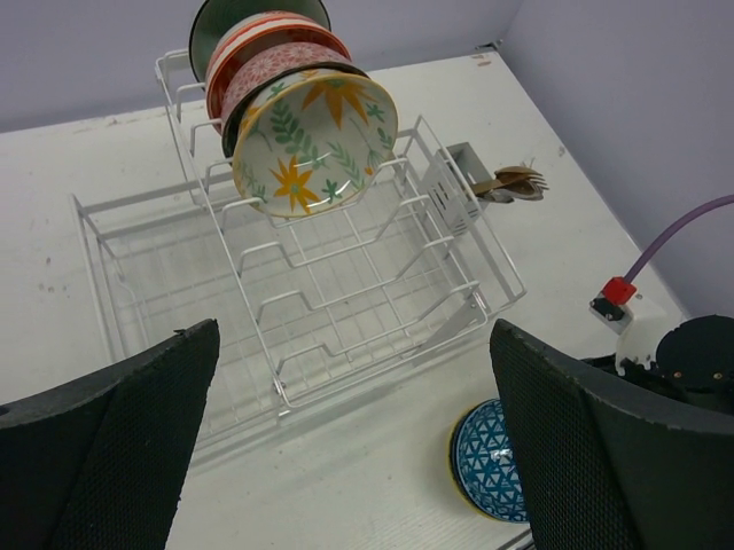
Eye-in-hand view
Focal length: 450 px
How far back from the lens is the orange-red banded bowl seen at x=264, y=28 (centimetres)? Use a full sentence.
From the lens, the orange-red banded bowl seen at x=264, y=28 is about 28.7cm away.
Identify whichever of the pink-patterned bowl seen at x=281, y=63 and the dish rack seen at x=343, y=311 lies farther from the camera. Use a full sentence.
Comparing the pink-patterned bowl seen at x=281, y=63 with the dish rack seen at x=343, y=311, the object at greater depth is the dish rack.
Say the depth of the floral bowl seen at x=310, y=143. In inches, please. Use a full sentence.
Looking through the camera, the floral bowl seen at x=310, y=143 is about 13.9in away.
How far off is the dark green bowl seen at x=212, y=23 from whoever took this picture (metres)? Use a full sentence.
The dark green bowl seen at x=212, y=23 lies at roughly 0.305m from the camera.
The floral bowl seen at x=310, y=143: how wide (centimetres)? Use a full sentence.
To grasp the floral bowl seen at x=310, y=143, the gripper must open about 11.7cm.
